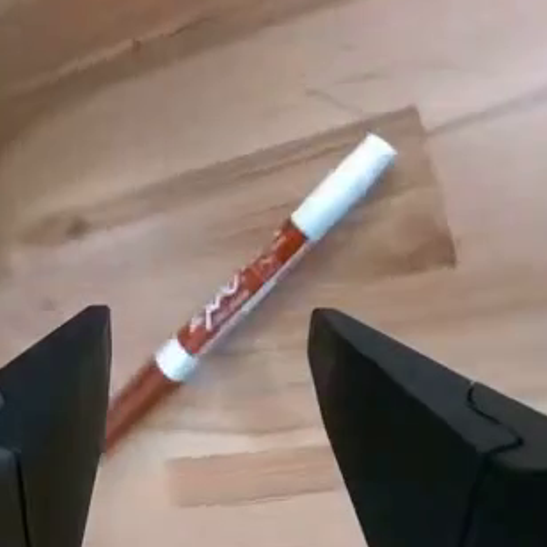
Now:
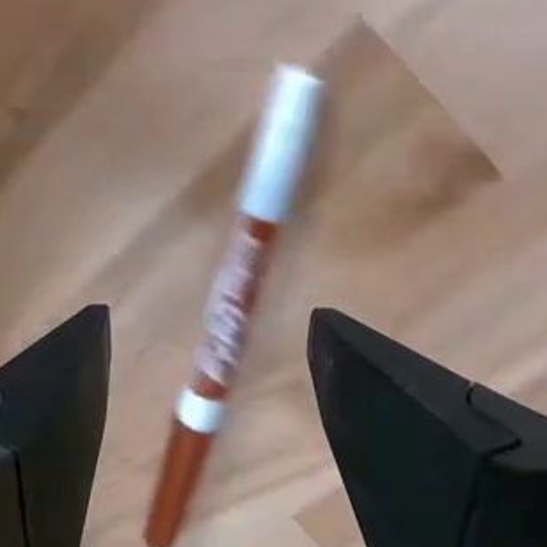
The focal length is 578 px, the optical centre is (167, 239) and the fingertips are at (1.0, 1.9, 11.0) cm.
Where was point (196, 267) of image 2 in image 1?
[201, 227]
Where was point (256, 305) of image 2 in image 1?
[259, 290]
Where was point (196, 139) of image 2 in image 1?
[250, 133]
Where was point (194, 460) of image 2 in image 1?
[155, 395]
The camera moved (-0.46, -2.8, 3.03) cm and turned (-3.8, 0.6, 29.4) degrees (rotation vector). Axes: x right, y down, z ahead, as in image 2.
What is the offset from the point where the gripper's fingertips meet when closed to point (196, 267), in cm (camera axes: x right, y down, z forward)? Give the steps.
In image 1: (201, 227)
Lens distortion: small
Without the rotation = (201, 227) rotated by (3.8, -0.6, -29.4) degrees = (175, 177)
Shift in y = 177 − 267 = -90 px
Pixels from centre = 177 − 239 = -62 px
Depth = (focal length × move down − pixels from centre × move ahead) / shift = (578 × (-2.8) − (-62) × 3.03) / (-90) = (-1618.4 − (-187.86)) / (-90) = -1430.54 / (-90) = 15.9 cm
Right of the camera = (x − centre x) × depth / focal length = (196 − 167) × 15.9 / 578 = 0.8 cm
Down from the camera = (y − centre y) × depth / focal length = (267 − 239) × 15.9 / 578 = 0.8 cm
Offset = (right, down, depth) − fingertips = (0.8, 0.8, 15.9) − (1.0, 1.9, 11.0) = (-0.2, -1.1, 4.9) cm
Would the fingertips close on that exact spot? no
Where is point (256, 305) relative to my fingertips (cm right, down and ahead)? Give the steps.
In image 1: (259, 290)
Lens distortion: small
Without the rotation = (259, 290) rotated by (3.8, -0.6, -29.4) degrees = (257, 203)
Shift in y = 203 − 305 = -102 px
Pixels from centre = 203 − 239 = -36 px
Depth = (focal length × move down − pixels from centre × move ahead) / shift = (578 × (-2.8) − (-36) × 3.03) / (-102) = (-1618.4 − (-109.08)) / (-102) = -1509.32 / (-102) = 14.8 cm
Right of the camera = (x − centre x) × depth / focal length = (256 − 167) × 14.8 / 578 = 2.3 cm
Down from the camera = (y − centre y) × depth / focal length = (305 − 239) × 14.8 / 578 = 1.7 cm
Offset = (right, down, depth) − fingertips = (2.3, 1.7, 14.8) − (1.0, 1.9, 11.0) = (1.3, -0.2, 3.8) cm
Would the fingertips close on that exact spot? no
